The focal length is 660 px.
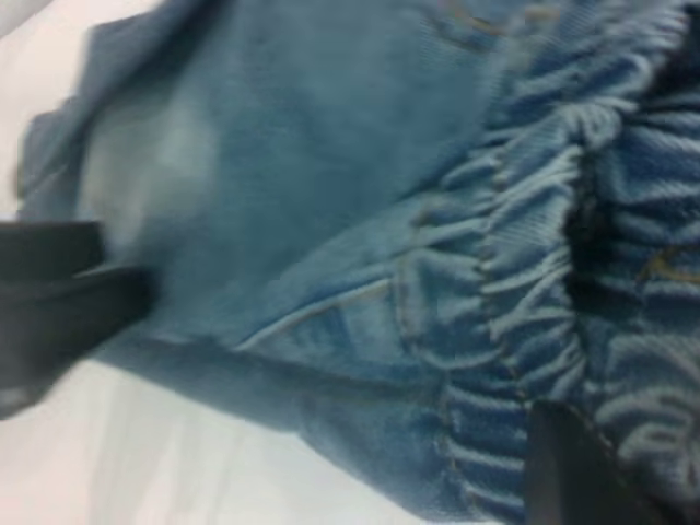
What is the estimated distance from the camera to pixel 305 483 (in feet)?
0.83

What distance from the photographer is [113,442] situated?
385 mm

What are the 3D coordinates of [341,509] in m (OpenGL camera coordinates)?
(-0.001, -0.085, -0.235)

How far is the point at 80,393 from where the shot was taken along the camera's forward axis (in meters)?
0.43

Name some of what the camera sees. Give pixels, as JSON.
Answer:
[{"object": "ruched waistband", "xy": [525, 275]}]

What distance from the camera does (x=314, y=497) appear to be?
0.810ft

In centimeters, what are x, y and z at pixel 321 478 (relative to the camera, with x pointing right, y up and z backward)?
(-0.8, -7.7, -24.6)

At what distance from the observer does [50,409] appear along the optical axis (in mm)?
465

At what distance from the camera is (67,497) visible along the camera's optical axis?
0.43 m

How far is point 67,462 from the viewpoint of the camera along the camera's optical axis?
1.423 feet

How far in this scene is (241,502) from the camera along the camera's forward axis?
0.28 meters
